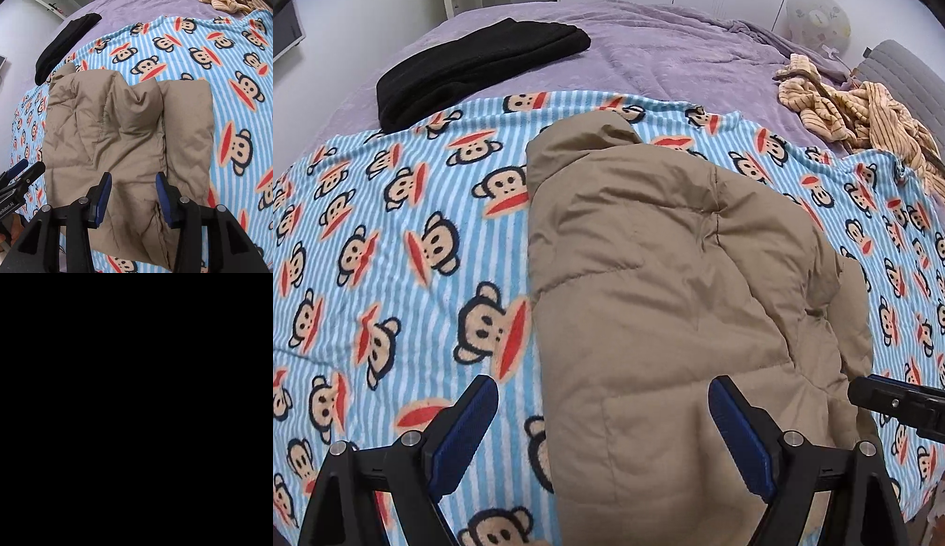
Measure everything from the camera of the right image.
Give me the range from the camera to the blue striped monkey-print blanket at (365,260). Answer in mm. ~246 mm
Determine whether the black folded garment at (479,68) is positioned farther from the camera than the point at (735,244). Yes
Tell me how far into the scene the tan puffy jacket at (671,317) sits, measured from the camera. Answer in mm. ~150 mm
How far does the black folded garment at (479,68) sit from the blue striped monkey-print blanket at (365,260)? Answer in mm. ~393 mm
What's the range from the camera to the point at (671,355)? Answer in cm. ~14.1 cm
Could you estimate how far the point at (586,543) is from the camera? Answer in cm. ~10.5 cm
